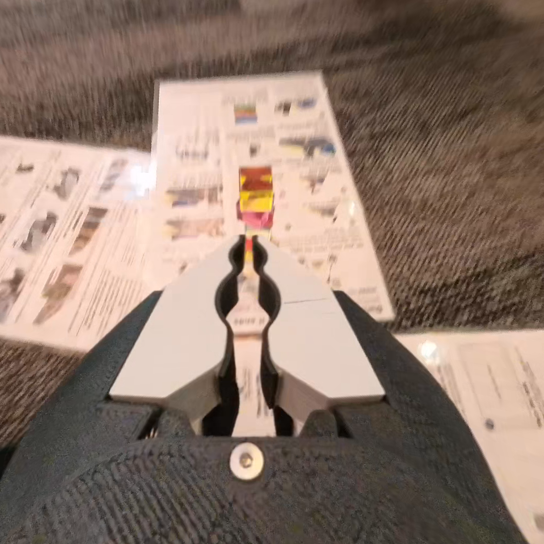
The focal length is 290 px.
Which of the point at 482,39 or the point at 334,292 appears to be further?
the point at 482,39

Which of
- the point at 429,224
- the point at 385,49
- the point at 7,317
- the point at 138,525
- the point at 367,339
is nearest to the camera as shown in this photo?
the point at 138,525

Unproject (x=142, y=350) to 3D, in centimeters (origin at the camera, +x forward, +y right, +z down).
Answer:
(7.4, -3.5, 2.1)

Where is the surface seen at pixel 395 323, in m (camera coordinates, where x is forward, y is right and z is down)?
(0.343, 0.139, 0.059)

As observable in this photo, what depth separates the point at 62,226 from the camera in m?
0.355

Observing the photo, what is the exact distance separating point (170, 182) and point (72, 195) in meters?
0.136

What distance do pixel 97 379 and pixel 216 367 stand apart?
0.093ft

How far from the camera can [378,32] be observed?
1.841ft

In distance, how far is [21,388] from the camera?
0.281 meters

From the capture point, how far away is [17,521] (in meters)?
0.044

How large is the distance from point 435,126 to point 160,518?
578 mm

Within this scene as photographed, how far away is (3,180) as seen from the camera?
14.74 inches

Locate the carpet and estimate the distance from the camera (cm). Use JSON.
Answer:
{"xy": [462, 180], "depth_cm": 43.4}

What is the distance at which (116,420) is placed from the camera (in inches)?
2.39

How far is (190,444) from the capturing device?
54 mm

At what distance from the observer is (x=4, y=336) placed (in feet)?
0.977

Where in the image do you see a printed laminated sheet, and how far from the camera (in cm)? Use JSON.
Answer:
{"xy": [315, 180], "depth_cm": 41.5}

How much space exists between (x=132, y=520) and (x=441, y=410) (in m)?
0.062

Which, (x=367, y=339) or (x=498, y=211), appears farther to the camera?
(x=498, y=211)
